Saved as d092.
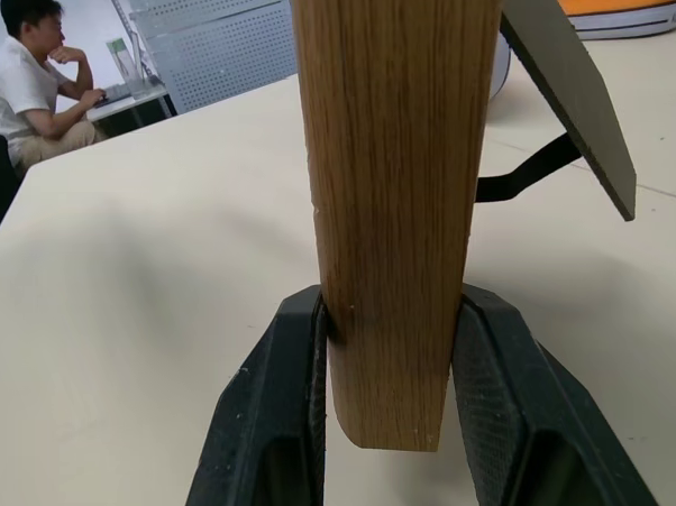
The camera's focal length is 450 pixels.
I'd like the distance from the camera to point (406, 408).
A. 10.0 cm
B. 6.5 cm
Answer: A
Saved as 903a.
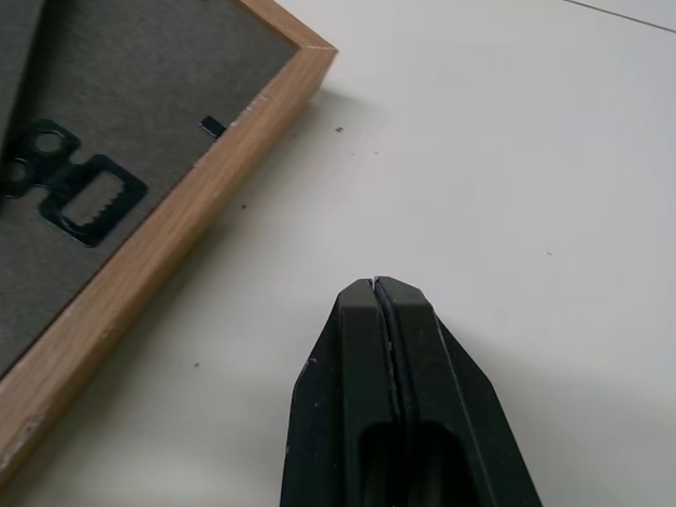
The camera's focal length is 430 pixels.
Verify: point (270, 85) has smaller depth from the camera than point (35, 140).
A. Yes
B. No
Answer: B
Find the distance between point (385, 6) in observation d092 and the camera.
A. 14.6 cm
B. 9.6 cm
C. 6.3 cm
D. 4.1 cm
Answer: C
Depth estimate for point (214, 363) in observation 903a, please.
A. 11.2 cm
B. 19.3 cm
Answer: A
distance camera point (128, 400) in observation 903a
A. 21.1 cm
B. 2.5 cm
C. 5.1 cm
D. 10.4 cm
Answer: D
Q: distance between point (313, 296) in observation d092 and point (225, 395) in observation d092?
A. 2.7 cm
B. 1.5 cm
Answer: A
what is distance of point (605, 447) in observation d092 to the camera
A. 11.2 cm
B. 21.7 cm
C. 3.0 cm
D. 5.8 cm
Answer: D
